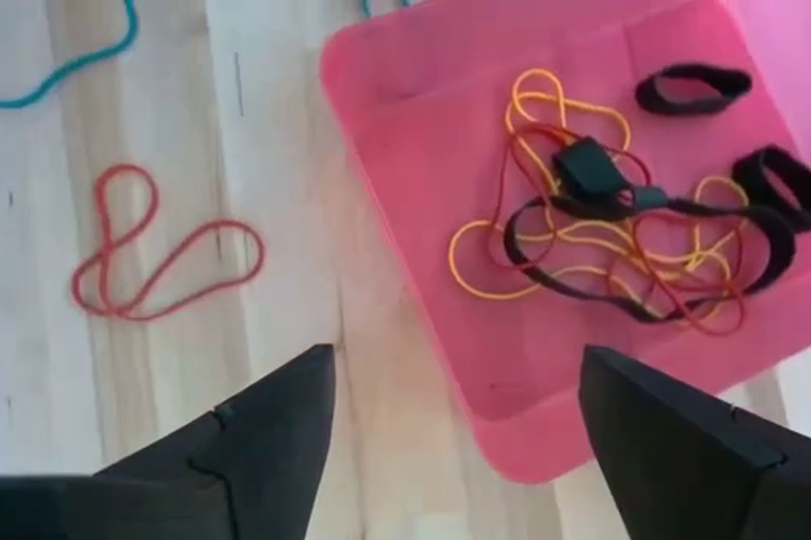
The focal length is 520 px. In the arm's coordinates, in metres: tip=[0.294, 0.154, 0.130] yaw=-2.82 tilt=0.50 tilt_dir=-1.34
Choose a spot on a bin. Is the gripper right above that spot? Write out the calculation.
Bin: pixel (438, 342)
Where the gripper would land: (427, 364)
Gap right in the picture ≈ 0.006 m
Gap up in the picture ≈ 0.011 m
Picture right, in the arm's axes = (cos(yaw), sin(yaw)) = (cos(-2.82), sin(-2.82)) = (-0.949, -0.316)
Picture up, in the arm's axes = (-sin(yaw), cos(yaw)) = (0.316, -0.949)
Move = gap right · picture right + gap up · picture up = 0.006 · (-0.949, -0.316) + 0.011 · (0.316, -0.949) = (-0.002, -0.012) m
Target = tip + move = (0.294, 0.154) + (-0.002, -0.012) = (0.292, 0.142) m
Distance to move = √((-0.002)² + (-0.012)²) = 0.012 m
Lined up (within 0.02 m)? 0.012 < 0.02, so yes
